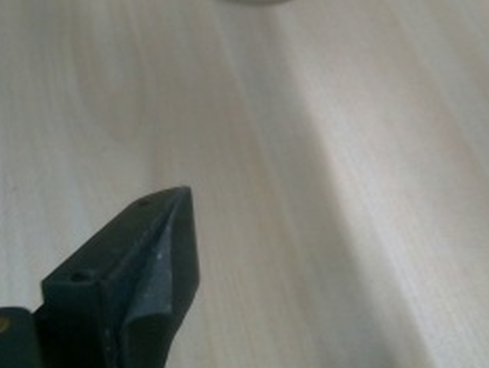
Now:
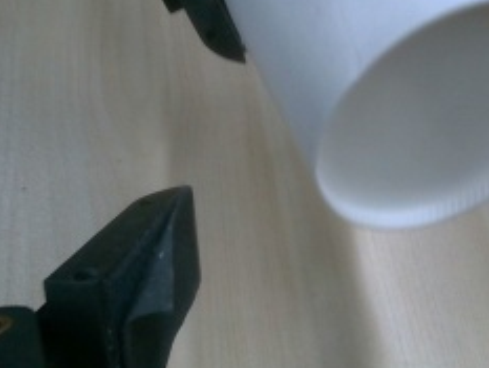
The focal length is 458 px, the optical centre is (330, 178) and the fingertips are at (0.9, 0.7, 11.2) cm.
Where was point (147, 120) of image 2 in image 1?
[129, 115]
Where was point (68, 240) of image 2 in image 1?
[64, 240]
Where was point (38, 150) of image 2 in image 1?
[24, 150]
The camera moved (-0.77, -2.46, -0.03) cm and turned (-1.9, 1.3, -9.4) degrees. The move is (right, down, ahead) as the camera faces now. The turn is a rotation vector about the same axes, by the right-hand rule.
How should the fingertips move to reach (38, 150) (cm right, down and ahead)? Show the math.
Match in image 1: (24, 150)
Lens distortion: small
Without the rotation = (24, 150) rotated by (1.9, -1.3, 9.4) degrees = (18, 83)
Parallax in y = 83 - 150 = -67 px
Pixels from centre = 83 - 178 = -95 px
Depth = (focal length · move down - pixels from centre · move ahead) / parallax = (458 · (-2.46) - (-95) · (-0.03)) / (-67) = (-1126.68 - 2.85) / (-67) = -1129.53 / (-67) = 16.9 cm
Right of the camera = (x - centre x) · depth / focal length = (38 - 330) · 16.9 / 458 = -10.8 cm
Down from the camera = (y - centre y) · depth / focal length = (150 - 178) · 16.9 / 458 = -1.0 cm
From the fingertips = (right, down, depth) - fingertips = (-10.8, -1.0, 16.9) - (0.9, 0.7, 11.2) = (-11.7, -1.7, 5.7) cm
If I closed now, would that point be between the fingertips? no
